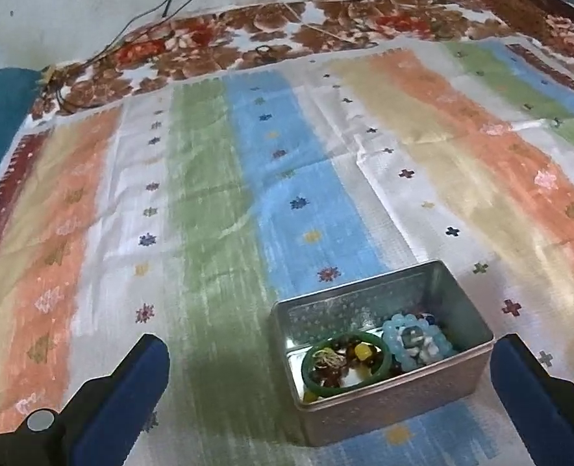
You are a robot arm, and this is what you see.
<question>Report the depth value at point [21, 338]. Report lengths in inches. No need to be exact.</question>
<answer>Roughly 14 inches from the viewpoint.</answer>
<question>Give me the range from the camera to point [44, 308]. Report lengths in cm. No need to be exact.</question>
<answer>Roughly 39 centimeters.</answer>
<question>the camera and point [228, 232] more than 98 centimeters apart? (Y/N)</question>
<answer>N</answer>
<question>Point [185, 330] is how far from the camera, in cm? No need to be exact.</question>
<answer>Looks like 36 centimeters.</answer>
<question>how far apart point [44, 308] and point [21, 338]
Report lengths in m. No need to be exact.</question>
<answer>Close to 0.05 meters.</answer>
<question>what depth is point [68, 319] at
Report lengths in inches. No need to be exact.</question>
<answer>15 inches or so.</answer>
